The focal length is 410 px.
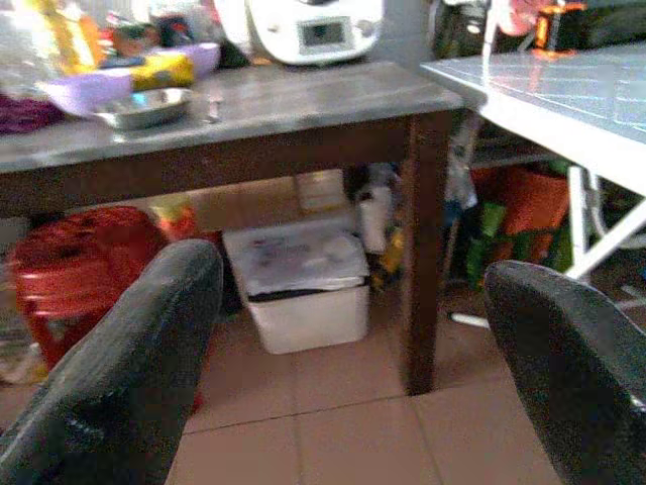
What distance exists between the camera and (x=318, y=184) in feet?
3.80

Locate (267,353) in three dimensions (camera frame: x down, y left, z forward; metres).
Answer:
(0.309, 0.162, 1.140)

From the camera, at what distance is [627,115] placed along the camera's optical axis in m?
0.43

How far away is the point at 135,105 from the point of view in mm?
669

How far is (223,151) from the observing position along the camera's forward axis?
0.59 m

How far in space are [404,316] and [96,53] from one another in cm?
88.8

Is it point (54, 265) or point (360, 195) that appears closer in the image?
point (54, 265)

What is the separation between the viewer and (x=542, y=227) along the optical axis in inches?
42.71

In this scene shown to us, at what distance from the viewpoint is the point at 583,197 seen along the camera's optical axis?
2.454 feet

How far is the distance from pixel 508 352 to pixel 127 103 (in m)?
0.72

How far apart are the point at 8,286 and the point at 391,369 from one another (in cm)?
95.4

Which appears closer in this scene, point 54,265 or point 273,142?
point 273,142

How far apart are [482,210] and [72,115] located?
947 mm

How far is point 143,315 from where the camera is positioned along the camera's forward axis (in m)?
0.07

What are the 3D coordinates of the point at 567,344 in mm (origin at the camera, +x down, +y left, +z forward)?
(17, -41, 70)

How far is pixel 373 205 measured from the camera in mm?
1104

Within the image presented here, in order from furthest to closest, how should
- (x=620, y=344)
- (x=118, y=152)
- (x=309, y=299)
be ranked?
(x=309, y=299) > (x=118, y=152) > (x=620, y=344)

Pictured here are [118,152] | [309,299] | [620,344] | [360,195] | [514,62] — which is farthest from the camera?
[360,195]

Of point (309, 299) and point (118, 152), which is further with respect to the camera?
point (309, 299)

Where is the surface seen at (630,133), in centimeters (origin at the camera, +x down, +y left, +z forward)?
(-10.0, -28.3, 37.9)

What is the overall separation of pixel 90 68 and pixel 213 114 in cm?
39.6

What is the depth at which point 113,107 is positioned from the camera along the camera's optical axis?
64.6 cm

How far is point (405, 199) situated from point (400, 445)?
0.54 metres
